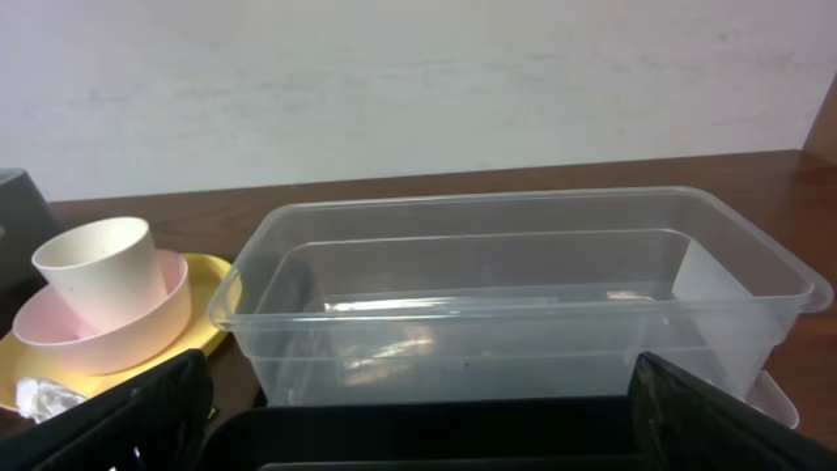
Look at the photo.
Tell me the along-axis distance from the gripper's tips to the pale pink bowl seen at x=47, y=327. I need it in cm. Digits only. 18.3
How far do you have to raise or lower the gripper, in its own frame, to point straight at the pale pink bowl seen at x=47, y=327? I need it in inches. 4.9 down
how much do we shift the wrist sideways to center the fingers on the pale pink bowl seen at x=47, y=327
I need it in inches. 10.9 left
